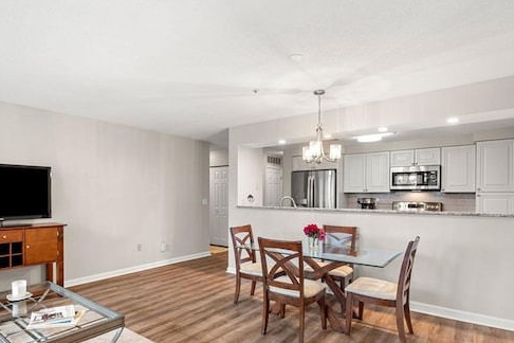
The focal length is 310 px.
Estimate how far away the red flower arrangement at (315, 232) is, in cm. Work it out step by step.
Edges: (303, 231), (325, 231)
True size ≈ 24.1 cm
Apparent size = 325 - 303 = 22 px
Depth = focal length * true size / apparent size = 310 * 24.1 / 22 = 339.6 cm
